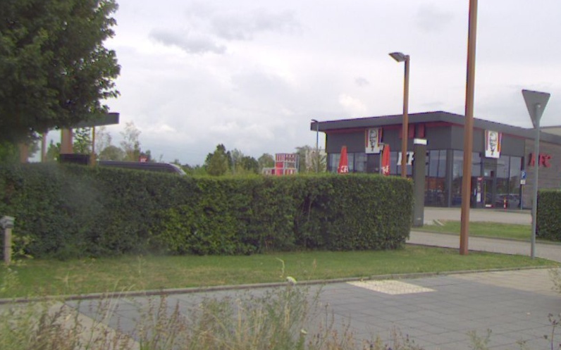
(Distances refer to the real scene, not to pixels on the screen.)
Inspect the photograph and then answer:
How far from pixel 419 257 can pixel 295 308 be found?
19.1 feet

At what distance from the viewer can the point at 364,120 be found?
179 feet

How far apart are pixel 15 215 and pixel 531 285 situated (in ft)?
24.3

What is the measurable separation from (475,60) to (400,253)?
4450 millimetres

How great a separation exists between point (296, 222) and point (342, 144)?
3900 centimetres

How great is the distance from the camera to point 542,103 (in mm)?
13571

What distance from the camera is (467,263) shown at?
11739mm

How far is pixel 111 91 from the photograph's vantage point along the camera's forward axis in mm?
11205

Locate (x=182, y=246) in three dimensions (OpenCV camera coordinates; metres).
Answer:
(-1.65, 1.18, 12.02)

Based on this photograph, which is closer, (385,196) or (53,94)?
(53,94)

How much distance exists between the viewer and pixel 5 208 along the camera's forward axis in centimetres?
1008

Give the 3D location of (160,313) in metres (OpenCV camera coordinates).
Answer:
(-1.15, 1.29, 6.81)

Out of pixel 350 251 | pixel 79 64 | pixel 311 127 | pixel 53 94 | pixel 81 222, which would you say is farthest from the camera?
pixel 311 127

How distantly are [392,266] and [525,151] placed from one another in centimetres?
4679

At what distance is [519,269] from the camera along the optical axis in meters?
11.5

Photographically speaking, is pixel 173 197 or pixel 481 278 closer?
pixel 481 278

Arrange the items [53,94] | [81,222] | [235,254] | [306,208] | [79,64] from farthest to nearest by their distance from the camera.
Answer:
1. [306,208]
2. [235,254]
3. [81,222]
4. [53,94]
5. [79,64]

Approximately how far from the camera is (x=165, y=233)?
38.9 ft

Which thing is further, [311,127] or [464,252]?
[311,127]

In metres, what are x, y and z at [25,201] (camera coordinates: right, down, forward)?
(-3.64, 0.37, 10.30)

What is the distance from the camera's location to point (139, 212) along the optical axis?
457 inches

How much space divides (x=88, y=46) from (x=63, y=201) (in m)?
2.41

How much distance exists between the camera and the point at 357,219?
1392cm
